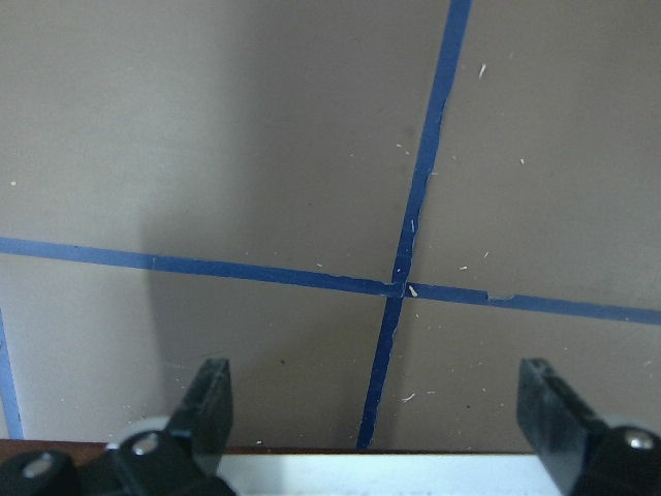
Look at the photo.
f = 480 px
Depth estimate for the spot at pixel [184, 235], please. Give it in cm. Around 27.0 centimetres.
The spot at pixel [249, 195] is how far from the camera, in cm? 26.1 centimetres, roughly.
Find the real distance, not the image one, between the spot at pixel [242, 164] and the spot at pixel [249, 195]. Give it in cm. Estimated: 1.7 centimetres.
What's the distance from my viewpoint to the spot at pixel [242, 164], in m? 0.254 metres or so.
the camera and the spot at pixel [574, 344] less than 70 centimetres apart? yes
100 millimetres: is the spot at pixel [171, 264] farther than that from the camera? yes
